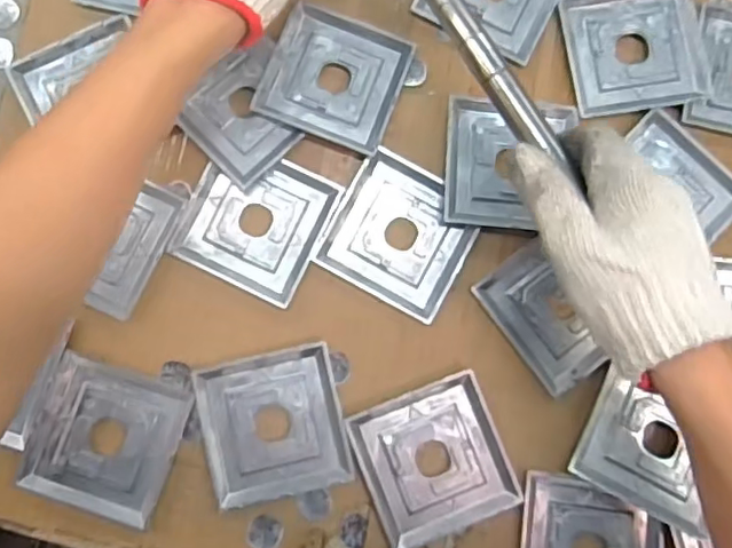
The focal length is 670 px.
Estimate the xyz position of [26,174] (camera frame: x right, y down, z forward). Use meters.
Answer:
(-0.151, -0.045, 0.286)

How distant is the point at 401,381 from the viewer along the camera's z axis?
44.8 cm

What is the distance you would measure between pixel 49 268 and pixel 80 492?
8.13 inches

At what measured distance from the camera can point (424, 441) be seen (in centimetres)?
44.8

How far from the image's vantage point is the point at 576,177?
1.192ft

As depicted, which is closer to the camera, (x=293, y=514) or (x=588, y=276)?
(x=588, y=276)

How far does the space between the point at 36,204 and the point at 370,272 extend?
0.729 ft

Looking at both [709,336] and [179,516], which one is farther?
[179,516]

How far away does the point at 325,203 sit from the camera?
44.8cm

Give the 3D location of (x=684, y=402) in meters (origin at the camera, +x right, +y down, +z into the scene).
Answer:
(0.148, 0.058, 0.330)

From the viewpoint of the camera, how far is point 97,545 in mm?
442

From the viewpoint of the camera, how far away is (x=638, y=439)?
444 millimetres

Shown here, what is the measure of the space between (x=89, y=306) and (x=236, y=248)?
102 mm

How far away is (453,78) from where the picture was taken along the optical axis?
17.97 inches

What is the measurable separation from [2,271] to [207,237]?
0.177m

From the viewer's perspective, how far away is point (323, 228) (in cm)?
44.7

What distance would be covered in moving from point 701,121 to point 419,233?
0.690 feet

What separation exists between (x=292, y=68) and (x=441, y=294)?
18.3 centimetres

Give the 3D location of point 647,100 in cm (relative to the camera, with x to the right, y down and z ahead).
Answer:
(19.3, -12.1, 46.1)

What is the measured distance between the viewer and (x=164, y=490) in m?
0.441

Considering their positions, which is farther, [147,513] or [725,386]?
[147,513]
